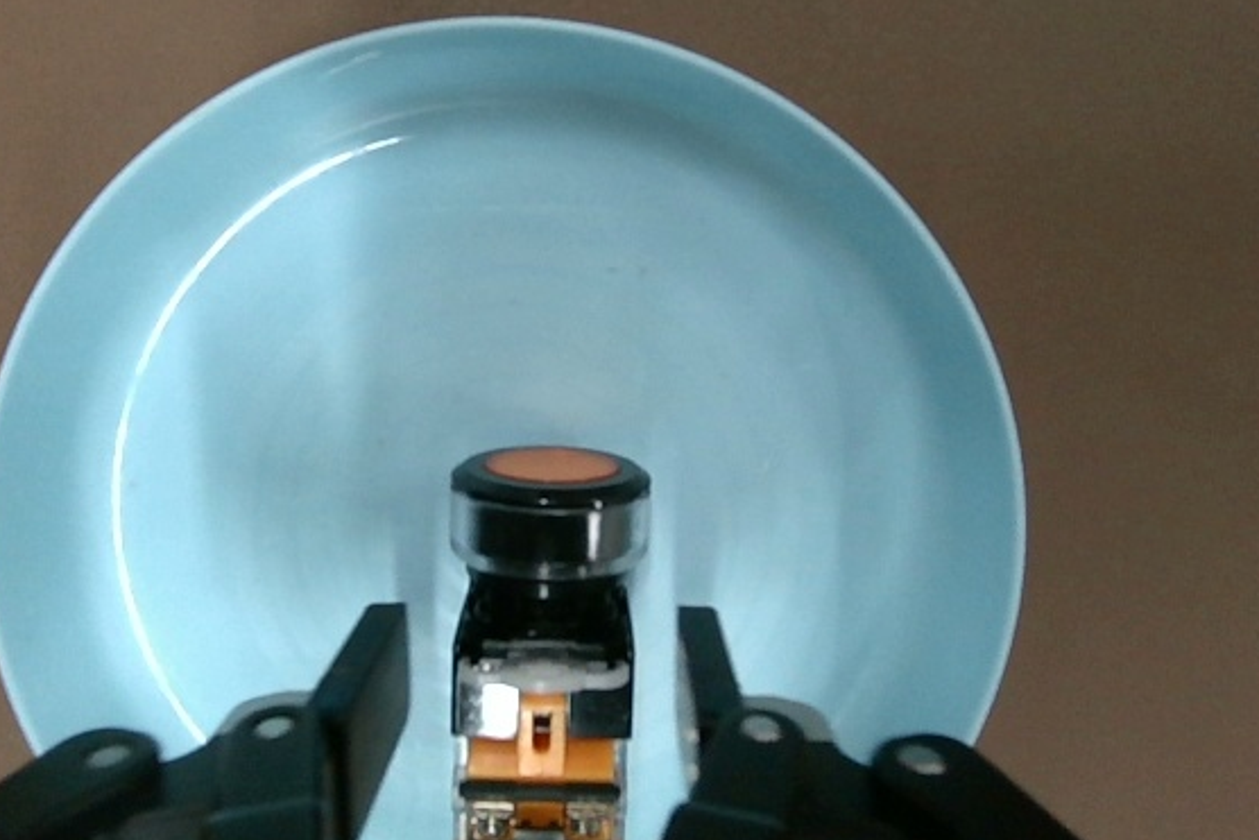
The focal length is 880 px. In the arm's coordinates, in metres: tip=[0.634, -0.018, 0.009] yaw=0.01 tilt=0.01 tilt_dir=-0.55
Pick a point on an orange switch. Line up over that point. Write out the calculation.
Orange switch: pixel (546, 578)
Going straight down, the gripper lands at: (538, 680)
Gap right in the picture ~ 0.003 m
Gap up in the picture ~ 0.029 m
Picture right, in the arm's axes = (cos(yaw), sin(yaw)) = (cos(0.01), sin(0.01)) = (1.000, 0.010)
Picture up, in the arm's axes = (-sin(yaw), cos(yaw)) = (-0.010, 1.000)
Move = gap right * picture right + gap up * picture up = 0.003 * (1.000, 0.010) + 0.029 * (-0.010, 1.000) = (0.003, 0.029) m
Target = tip + move = (0.634, -0.018) + (0.003, 0.029) = (0.637, 0.011) m
Distance to move = sqrt(0.003**2 + 0.029**2) = 0.029 m
Lined up already (within 0.02 m)? 0.029 >= 0.02, so no
